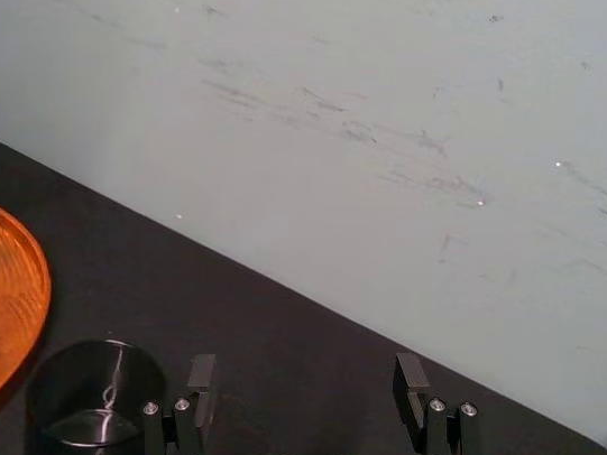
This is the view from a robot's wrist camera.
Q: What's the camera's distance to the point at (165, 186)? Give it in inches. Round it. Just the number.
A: 18
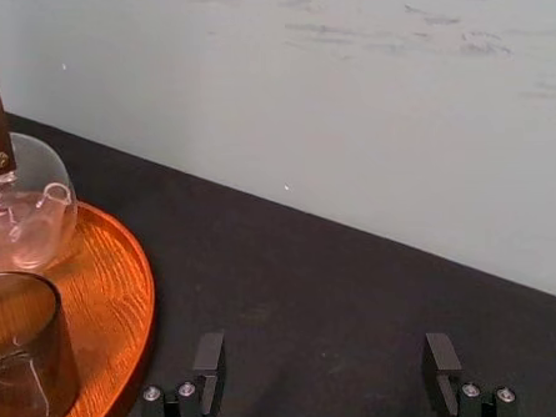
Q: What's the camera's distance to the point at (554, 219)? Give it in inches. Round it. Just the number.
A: 13
